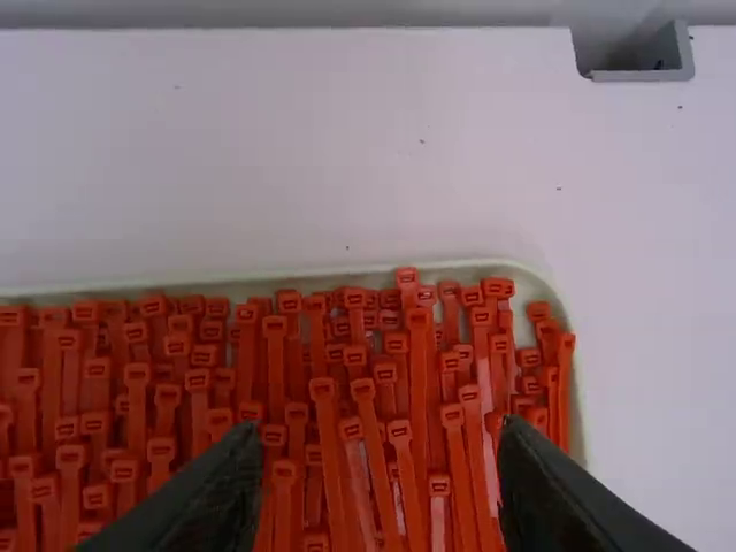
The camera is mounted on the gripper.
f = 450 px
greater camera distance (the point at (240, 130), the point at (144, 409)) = The point at (240, 130)
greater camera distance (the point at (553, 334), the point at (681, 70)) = The point at (681, 70)
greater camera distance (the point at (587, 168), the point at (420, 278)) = The point at (587, 168)
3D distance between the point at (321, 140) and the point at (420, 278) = 0.079 metres
